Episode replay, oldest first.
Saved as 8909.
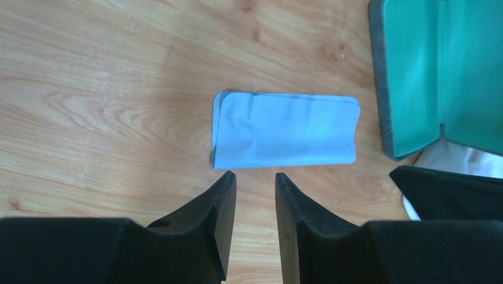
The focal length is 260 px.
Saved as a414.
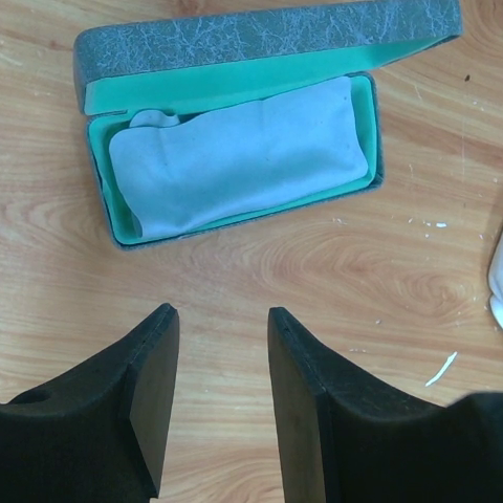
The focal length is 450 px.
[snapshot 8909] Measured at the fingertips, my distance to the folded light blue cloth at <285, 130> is 8.8 cm.
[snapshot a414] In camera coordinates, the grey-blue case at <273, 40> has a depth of 16.0 cm.
